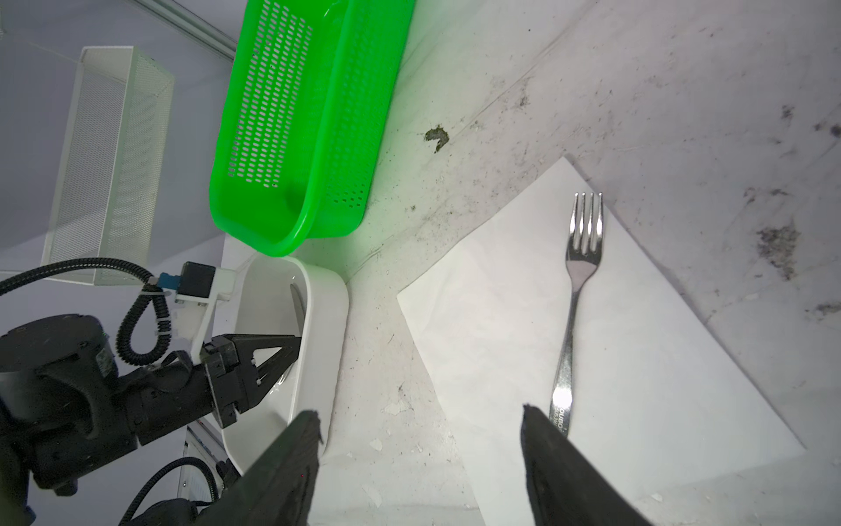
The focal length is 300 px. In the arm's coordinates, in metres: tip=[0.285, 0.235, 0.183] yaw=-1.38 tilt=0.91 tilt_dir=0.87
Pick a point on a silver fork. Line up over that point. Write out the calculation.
Silver fork: at (585, 239)
Where the gripper would land: (550, 362)
Offset right in the picture ≈ 0.032 m
Offset up in the picture ≈ 0.082 m
Picture right, in the arm's axes = (cos(yaw), sin(yaw)) = (cos(-1.38), sin(-1.38)) = (0.190, -0.982)
Picture up, in the arm's axes = (-sin(yaw), cos(yaw)) = (0.982, 0.190)
Move = offset right * picture right + offset up * picture up = 0.032 * (0.190, -0.982) + 0.082 * (0.982, 0.190) = (0.087, -0.016) m
Target = tip + move = (0.285, 0.235) + (0.087, -0.016) = (0.372, 0.219) m
Distance to move = sqrt(0.087^2 + (-0.016)^2) = 0.088 m
Already lined up (within 0.02 m)? 0.088 >= 0.02, so no
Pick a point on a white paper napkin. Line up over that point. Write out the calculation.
White paper napkin: at (673, 421)
Where the gripper would land: (550, 362)
Offset right in the picture ≈ 0.066 m
Offset up in the picture ≈ -0.027 m
Picture right, in the arm's axes = (cos(yaw), sin(yaw)) = (cos(-1.38), sin(-1.38)) = (0.190, -0.982)
Picture up, in the arm's axes = (-sin(yaw), cos(yaw)) = (0.982, 0.190)
Move = offset right * picture right + offset up * picture up = 0.066 * (0.190, -0.982) + (-0.027) * (0.982, 0.190) = (-0.014, -0.070) m
Target = tip + move = (0.285, 0.235) + (-0.014, -0.070) = (0.271, 0.165) m
Distance to move = sqrt((-0.014)^2 + (-0.070)^2) = 0.071 m
Already lined up (within 0.02 m)? 0.071 >= 0.02, so no
